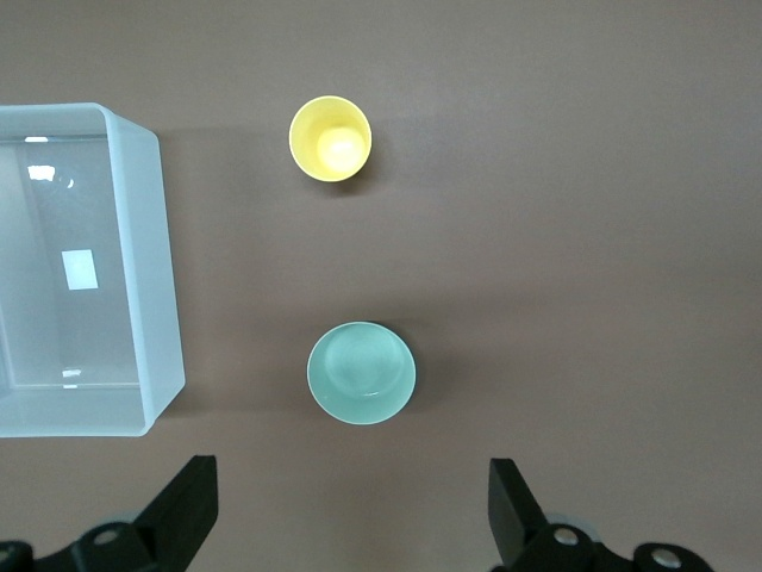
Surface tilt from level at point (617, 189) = 0°
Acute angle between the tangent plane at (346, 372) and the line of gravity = 86°
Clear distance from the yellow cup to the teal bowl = 6.4 inches
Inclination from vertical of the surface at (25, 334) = 89°
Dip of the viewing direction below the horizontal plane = 78°
